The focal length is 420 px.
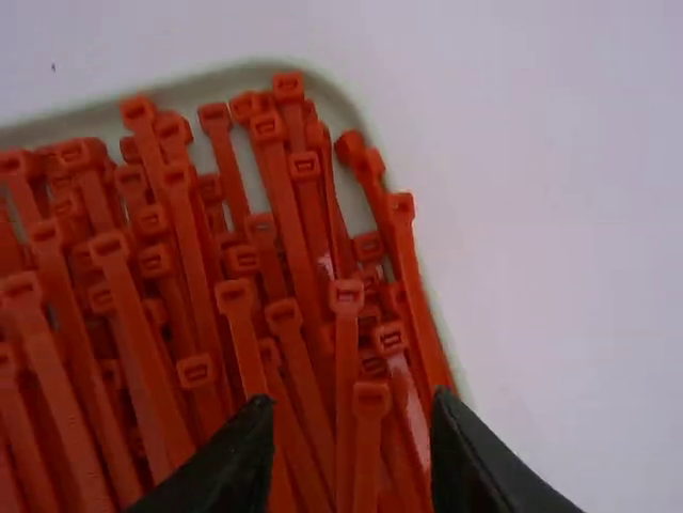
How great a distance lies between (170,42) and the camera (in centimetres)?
14.0

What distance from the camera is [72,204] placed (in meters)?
0.116

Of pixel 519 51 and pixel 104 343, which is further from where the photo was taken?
pixel 519 51

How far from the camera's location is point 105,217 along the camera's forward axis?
0.117m

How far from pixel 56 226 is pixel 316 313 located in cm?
7.3

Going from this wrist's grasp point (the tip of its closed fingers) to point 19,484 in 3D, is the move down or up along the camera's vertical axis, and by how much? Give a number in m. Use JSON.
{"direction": "down", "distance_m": 0.020}

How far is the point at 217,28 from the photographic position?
0.142 meters

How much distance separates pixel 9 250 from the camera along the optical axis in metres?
0.114

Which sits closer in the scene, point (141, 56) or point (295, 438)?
point (295, 438)

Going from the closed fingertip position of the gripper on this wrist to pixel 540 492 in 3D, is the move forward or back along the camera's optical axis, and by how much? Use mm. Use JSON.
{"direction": "back", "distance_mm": 39}

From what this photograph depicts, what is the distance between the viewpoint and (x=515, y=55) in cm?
15.1

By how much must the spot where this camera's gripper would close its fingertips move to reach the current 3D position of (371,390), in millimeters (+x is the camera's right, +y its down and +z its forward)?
(5, -1, 12)

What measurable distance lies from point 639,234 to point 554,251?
0.108ft

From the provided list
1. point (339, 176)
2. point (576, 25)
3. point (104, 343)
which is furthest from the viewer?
point (576, 25)

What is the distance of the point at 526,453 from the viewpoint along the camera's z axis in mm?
132

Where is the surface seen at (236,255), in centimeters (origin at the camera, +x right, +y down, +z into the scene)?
(-3.2, -0.1, 11.6)

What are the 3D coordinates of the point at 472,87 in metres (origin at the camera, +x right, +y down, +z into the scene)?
(0.043, -0.062, 0.147)

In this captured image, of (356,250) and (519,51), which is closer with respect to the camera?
(356,250)

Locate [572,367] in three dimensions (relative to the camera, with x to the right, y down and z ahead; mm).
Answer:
(73, 35, 137)

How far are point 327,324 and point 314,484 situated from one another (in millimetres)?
43

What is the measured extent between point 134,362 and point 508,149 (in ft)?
0.441

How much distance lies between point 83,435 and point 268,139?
92mm

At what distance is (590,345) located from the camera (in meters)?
0.138

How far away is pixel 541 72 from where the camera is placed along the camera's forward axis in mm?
151

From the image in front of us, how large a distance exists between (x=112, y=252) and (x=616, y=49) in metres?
0.185

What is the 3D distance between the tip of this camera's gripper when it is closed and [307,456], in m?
0.027

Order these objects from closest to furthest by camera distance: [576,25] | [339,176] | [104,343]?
[104,343] → [339,176] → [576,25]
